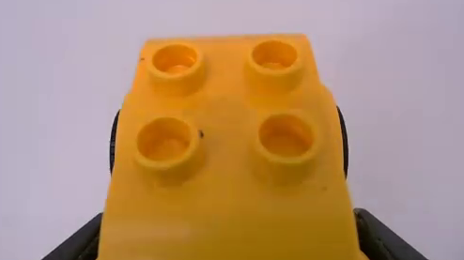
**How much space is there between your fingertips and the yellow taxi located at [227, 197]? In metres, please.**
The yellow taxi located at [227, 197] is 0.036 metres away.

